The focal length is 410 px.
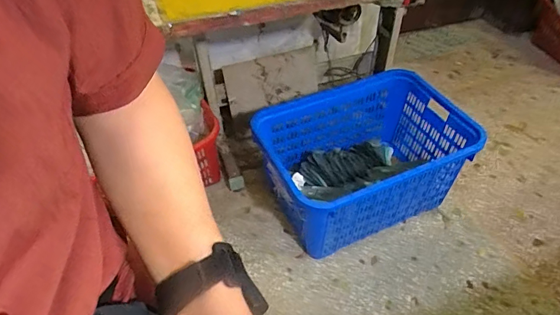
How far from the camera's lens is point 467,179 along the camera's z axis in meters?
1.522

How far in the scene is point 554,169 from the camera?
1.540 metres

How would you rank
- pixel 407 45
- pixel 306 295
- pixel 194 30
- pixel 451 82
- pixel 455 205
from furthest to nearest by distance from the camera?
pixel 407 45, pixel 451 82, pixel 455 205, pixel 306 295, pixel 194 30

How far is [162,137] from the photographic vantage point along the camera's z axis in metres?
0.336

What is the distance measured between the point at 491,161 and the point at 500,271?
475mm

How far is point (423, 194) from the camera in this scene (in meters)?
1.326

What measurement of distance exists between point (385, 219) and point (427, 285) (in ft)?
0.766

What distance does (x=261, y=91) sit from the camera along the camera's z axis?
1.608m

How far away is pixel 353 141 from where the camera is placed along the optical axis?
5.185 feet

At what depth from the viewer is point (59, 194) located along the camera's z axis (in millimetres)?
215

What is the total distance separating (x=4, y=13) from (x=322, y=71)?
1551 mm

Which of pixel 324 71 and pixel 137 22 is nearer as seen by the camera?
pixel 137 22

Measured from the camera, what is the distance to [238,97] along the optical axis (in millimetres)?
1625

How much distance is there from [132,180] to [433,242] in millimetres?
1236

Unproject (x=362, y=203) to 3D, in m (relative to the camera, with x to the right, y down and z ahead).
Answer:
(0.236, 0.131, 1.169)

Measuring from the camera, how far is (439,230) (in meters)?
1.378

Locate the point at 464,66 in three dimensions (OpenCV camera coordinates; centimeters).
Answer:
(87.6, -43.3, 193.6)

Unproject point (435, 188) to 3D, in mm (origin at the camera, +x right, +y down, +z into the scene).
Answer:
(507, 101, 1330)

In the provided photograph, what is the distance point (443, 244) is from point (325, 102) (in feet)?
2.018

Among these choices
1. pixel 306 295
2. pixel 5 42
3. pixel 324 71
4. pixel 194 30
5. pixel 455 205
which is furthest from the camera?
pixel 324 71

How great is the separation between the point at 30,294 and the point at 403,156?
149.7 cm

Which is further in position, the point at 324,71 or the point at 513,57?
the point at 513,57

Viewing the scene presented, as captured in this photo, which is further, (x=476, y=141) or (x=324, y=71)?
(x=324, y=71)
